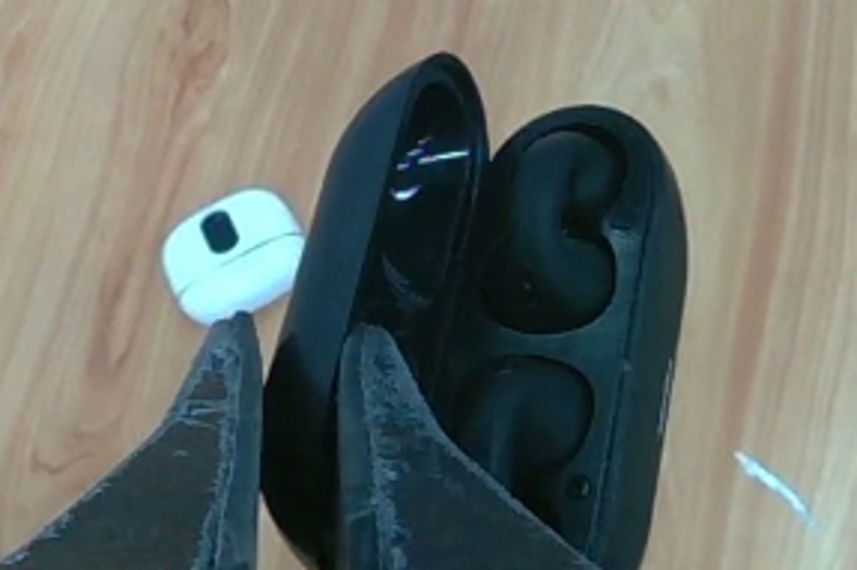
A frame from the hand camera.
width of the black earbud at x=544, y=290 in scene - 1.3cm
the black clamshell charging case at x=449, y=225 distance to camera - 15.1cm
